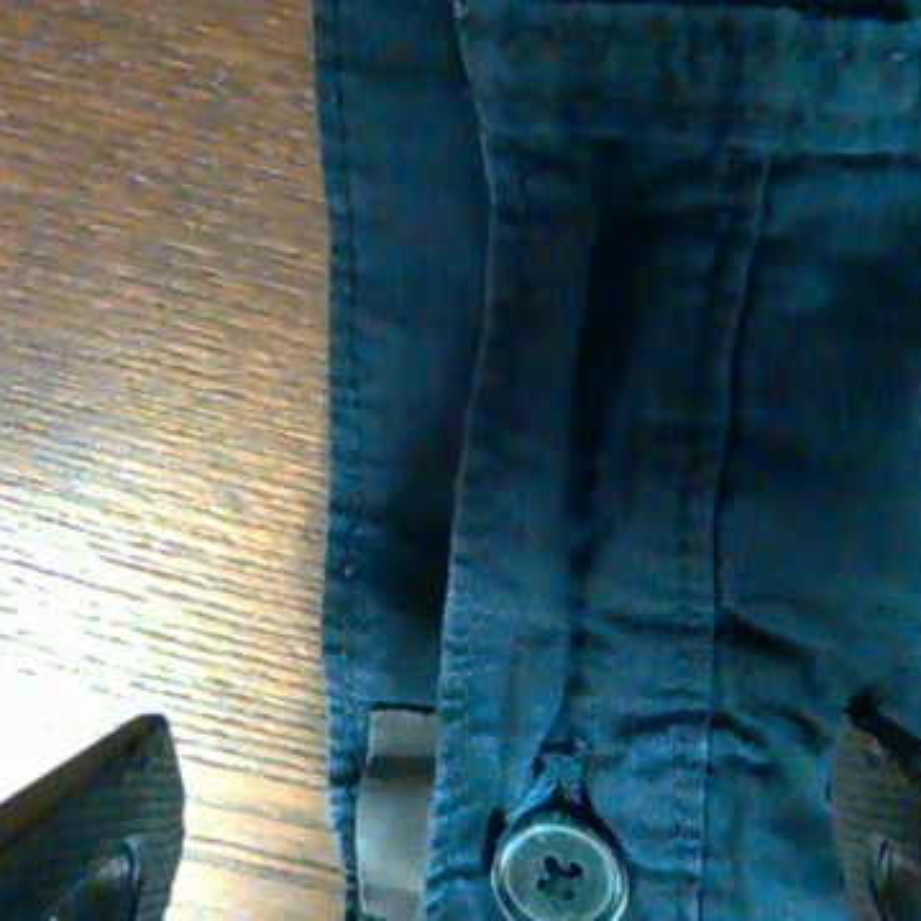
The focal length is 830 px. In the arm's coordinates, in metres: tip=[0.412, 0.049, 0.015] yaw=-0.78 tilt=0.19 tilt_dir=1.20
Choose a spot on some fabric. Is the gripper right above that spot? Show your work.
Fabric: at (830, 282)
Where the gripper would land: (513, 693)
Offset right in the image ~ 0.036 m
Offset up in the image ~ 0.053 m
Image right, in the arm's axes = (cos(yaw), sin(yaw)) = (cos(-0.78), sin(-0.78)) = (0.711, -0.703)
Image up, in the arm's axes = (-sin(yaw), cos(yaw)) = (0.703, 0.711)
Move = offset right * image right + offset up * image up = 0.036 * (0.711, -0.703) + 0.053 * (0.703, 0.711) = (0.063, 0.012) m
Target = tip + move = (0.412, 0.049) + (0.063, 0.012) = (0.475, 0.061) m
Length of the move = sqrt(0.063**2 + 0.012**2) = 0.064 m
Lined up (within 0.02 m)? 0.064 >= 0.02, so no
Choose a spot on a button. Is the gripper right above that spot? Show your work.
Button: at (556, 868)
Where the gripper would land: (513, 693)
Offset right in the image ~ 0.007 m
Offset up in the image ~ -0.025 m
Image right, in the arm's axes = (cos(yaw), sin(yaw)) = (cos(-0.78), sin(-0.78)) = (0.711, -0.703)
Image up, in the arm's axes = (-sin(yaw), cos(yaw)) = (0.703, 0.711)
Move = offset right * image right + offset up * image up = 0.007 * (0.711, -0.703) + (-0.025) * (0.703, 0.711) = (-0.013, -0.023) m
Target = tip + move = (0.412, 0.049) + (-0.013, -0.023) = (0.399, 0.026) m
Length of the move = sqrt((-0.013)**2 + (-0.023)**2) = 0.026 m
Lined up (within 0.02 m)? 0.026 >= 0.02, so no
